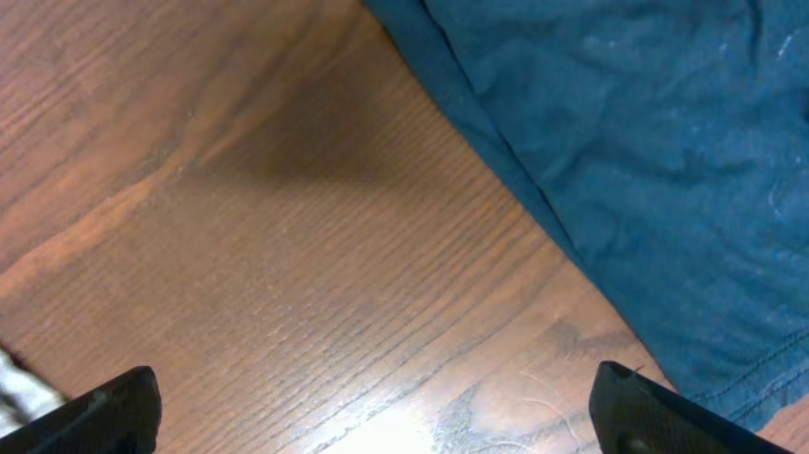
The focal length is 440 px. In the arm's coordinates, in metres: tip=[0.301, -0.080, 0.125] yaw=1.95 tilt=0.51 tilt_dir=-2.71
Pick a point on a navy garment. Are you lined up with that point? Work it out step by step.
Navy garment: pixel (626, 102)
Going straight down, the gripper lands at: (380, 329)
Gap right in the picture ≈ 0.129 m
Gap up in the picture ≈ 0.120 m
Picture right, in the arm's axes = (cos(yaw), sin(yaw)) = (cos(1.95), sin(1.95)) = (-0.370, 0.929)
Picture up, in the arm's axes = (-sin(yaw), cos(yaw)) = (-0.929, -0.370)
Move = gap right × picture right + gap up × picture up = 0.129 × (-0.370, 0.929) + 0.120 × (-0.929, -0.370) = (-0.159, 0.075) m
New position = tip + move = (0.301, -0.080) + (-0.159, 0.075) = (0.142, -0.005) m
Length of the move = √((-0.159)² + 0.075²) = 0.176 m
Lined up (within 0.02 m)? 0.176 ≥ 0.02, so no
